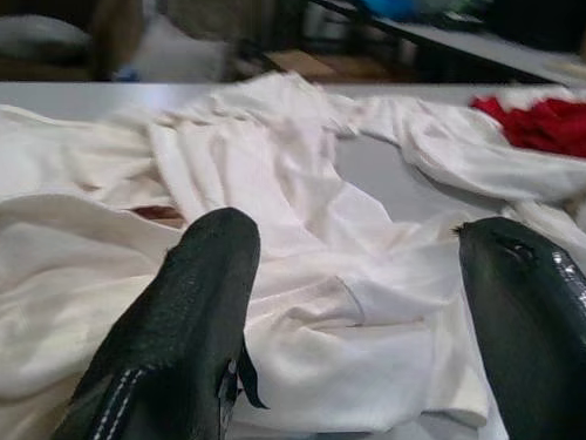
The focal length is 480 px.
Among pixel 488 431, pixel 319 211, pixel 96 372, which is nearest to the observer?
pixel 96 372

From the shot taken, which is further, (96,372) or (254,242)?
(254,242)

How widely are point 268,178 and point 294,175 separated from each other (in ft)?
0.10

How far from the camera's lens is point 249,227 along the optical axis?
99mm

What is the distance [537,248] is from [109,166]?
12.04 inches

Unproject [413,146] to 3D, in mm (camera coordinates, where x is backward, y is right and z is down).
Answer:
(-486, 125, -76)

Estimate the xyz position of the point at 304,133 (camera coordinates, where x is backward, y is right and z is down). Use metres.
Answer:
(-0.470, 0.011, -0.086)

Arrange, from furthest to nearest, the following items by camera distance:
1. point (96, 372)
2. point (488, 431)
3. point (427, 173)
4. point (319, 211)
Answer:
1. point (427, 173)
2. point (319, 211)
3. point (488, 431)
4. point (96, 372)

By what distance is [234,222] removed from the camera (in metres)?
0.10

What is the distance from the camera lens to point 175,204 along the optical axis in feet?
0.96

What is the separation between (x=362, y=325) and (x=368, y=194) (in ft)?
0.69

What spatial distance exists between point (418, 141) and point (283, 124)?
0.14 metres

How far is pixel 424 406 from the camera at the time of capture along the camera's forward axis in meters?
0.22

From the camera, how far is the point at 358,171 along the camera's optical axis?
436 millimetres

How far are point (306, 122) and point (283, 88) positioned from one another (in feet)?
0.42

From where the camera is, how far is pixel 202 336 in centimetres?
6.5

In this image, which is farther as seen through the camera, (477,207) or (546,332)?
(477,207)

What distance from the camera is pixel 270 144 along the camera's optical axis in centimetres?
44.0

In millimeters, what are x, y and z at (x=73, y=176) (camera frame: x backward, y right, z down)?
(-315, -142, -28)

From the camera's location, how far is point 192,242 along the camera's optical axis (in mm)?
83

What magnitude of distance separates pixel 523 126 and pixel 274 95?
0.30m

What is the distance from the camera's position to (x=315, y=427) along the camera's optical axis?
19.4 cm

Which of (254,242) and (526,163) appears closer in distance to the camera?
(254,242)
